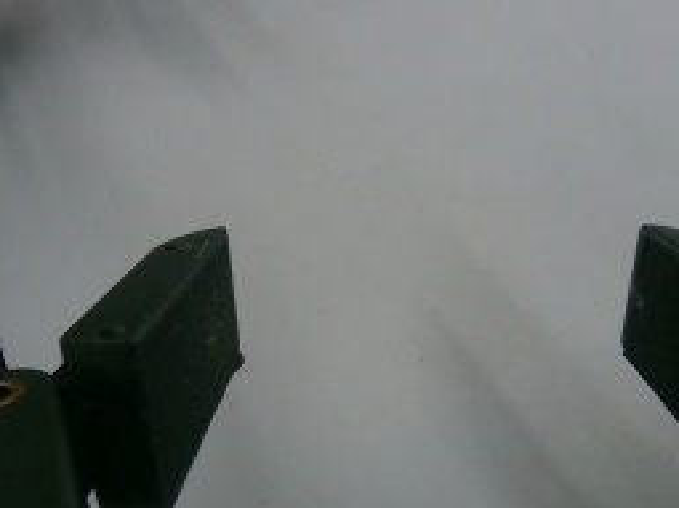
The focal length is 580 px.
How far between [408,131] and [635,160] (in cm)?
8.3

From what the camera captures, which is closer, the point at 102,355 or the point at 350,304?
the point at 102,355

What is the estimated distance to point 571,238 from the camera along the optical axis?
0.596ft

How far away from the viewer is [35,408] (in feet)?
0.213

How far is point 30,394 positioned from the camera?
67 millimetres

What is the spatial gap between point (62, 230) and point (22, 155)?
0.190 ft

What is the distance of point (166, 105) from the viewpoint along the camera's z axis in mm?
271

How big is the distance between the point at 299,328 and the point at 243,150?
3.47 inches

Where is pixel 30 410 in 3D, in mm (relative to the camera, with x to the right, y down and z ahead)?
(-33, 17, 64)

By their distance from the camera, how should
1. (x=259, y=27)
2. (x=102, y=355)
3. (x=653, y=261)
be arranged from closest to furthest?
1. (x=102, y=355)
2. (x=653, y=261)
3. (x=259, y=27)

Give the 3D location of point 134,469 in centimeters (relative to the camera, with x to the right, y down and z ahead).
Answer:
(-2.4, 2.6, 7.0)

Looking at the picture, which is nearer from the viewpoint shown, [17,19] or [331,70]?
[331,70]

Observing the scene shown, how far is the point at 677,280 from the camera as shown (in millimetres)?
83

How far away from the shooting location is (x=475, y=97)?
0.737 ft

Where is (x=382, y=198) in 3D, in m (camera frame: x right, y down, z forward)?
(0.016, -0.020, 0.211)

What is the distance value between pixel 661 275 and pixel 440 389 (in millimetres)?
91

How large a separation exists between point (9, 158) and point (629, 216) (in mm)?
267

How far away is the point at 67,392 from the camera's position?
68mm

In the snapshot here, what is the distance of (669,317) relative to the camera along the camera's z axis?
0.086 meters

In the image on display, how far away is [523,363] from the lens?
0.165 metres

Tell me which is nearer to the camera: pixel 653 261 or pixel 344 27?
pixel 653 261

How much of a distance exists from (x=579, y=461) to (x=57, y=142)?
256mm

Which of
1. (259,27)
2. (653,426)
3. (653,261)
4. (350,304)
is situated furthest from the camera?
(259,27)
